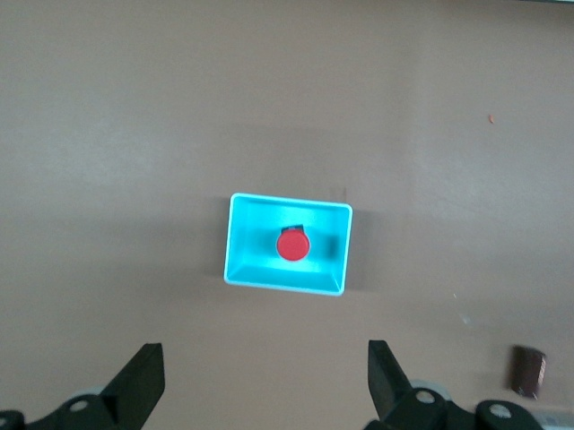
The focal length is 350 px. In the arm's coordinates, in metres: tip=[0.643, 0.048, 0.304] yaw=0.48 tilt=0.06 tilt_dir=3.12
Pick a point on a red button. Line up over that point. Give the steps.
Red button: at (293, 245)
Going straight down, the gripper lands at: (292, 258)
Offset right in the picture ~ 0.002 m
Offset up in the picture ~ 0.015 m
Picture right, in the arm's axes = (cos(yaw), sin(yaw)) = (cos(0.48), sin(0.48)) = (0.887, 0.462)
Picture up, in the arm's axes = (-sin(yaw), cos(yaw)) = (-0.462, 0.887)
Move = offset right * picture right + offset up * picture up = 0.002 * (0.887, 0.462) + 0.015 * (-0.462, 0.887) = (-0.005, 0.014) m
Goal = tip + move = (0.643, 0.048) + (-0.005, 0.014) = (0.638, 0.062) m
Length of the move = sqrt((-0.005)**2 + 0.014**2) = 0.015 m
Already lined up (within 0.02 m)? 0.015 < 0.02, so yes
